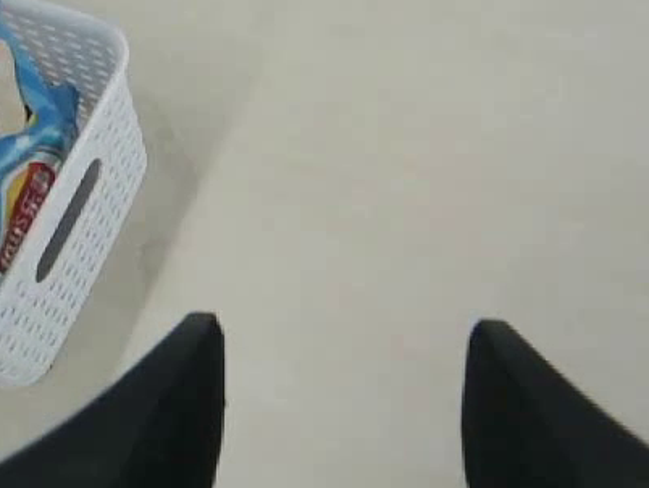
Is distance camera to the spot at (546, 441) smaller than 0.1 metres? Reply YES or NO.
YES
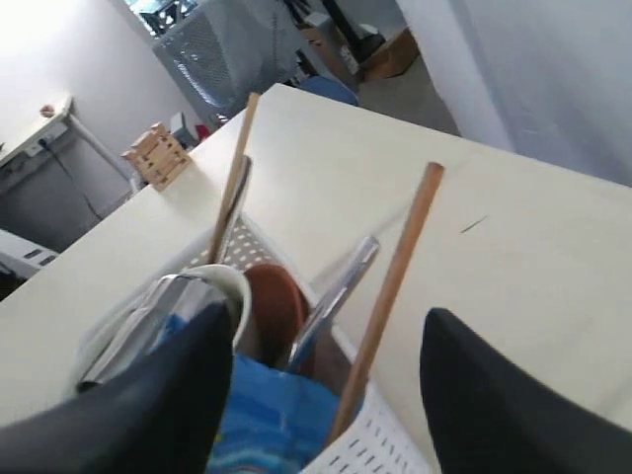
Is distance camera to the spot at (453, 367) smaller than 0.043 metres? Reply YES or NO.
NO
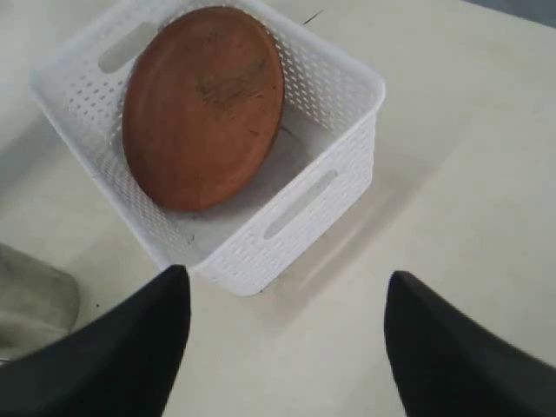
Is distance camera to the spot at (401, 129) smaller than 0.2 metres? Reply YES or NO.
NO
